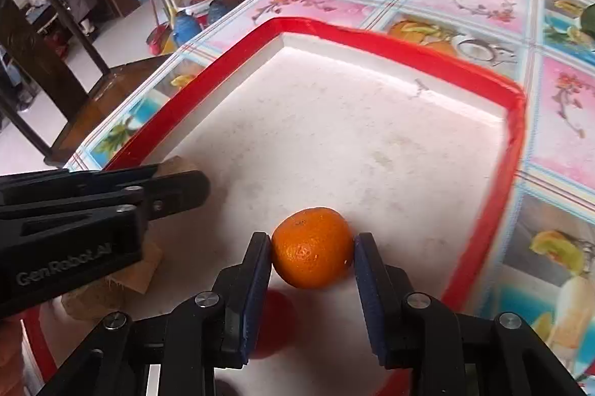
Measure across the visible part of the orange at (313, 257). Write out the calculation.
Physical size ~ 3.3 cm
Edges: (313, 207), (313, 289)
Apparent size = 289 - 207 = 82 px
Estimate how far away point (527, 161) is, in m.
0.150
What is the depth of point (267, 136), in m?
0.195
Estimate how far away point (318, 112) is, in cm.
20.0
